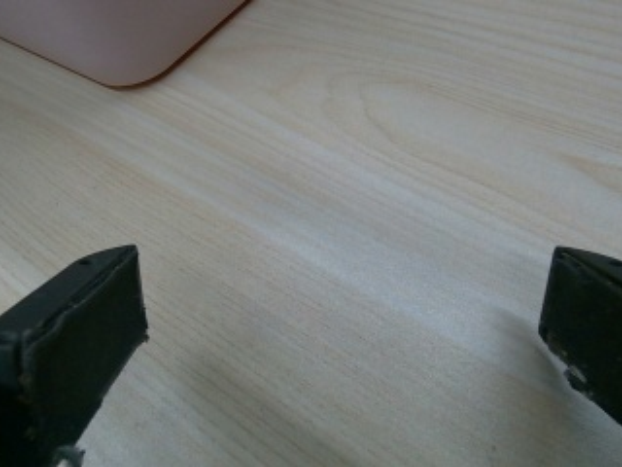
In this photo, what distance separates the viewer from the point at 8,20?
17.1cm

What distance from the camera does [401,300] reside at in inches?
4.36

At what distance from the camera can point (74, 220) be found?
136 millimetres

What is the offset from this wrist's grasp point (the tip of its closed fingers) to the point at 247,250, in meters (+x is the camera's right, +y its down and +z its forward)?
(-0.026, -0.002, 0.011)

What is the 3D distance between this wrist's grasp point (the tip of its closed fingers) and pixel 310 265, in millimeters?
10

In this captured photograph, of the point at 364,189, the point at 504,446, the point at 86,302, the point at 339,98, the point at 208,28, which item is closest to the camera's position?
the point at 86,302

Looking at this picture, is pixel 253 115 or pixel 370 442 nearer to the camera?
pixel 370 442

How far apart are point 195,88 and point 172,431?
122 mm

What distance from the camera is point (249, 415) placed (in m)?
0.10

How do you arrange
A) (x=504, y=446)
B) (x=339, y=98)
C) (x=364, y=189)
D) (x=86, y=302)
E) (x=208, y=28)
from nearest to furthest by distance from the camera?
(x=86, y=302) → (x=504, y=446) → (x=364, y=189) → (x=339, y=98) → (x=208, y=28)

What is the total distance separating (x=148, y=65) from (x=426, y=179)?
4.41 inches

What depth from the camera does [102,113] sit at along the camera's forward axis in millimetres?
162

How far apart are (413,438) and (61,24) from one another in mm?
168

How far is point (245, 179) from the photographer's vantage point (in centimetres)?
13.7

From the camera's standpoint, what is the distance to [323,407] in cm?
9.9

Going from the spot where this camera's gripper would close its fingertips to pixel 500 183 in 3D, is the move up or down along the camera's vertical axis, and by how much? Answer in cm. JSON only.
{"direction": "up", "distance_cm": 2.1}

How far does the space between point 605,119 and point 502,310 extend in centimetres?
7.7

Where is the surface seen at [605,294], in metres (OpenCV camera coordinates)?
(0.049, 0.010, 0.070)

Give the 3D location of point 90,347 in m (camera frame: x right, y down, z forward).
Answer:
(-0.036, 0.019, 0.068)

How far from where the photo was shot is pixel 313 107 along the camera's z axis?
0.496 ft

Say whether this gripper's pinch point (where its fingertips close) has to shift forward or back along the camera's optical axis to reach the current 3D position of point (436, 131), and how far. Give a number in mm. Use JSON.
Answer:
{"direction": "forward", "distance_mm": 27}

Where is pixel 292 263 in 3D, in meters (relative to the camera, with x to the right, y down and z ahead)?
(-0.005, 0.009, 0.120)

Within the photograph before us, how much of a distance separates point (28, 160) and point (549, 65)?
192 mm

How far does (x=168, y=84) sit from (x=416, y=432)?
0.15m

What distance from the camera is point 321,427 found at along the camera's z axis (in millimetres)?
97

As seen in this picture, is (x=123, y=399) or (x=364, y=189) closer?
(x=123, y=399)

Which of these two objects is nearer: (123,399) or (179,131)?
(123,399)
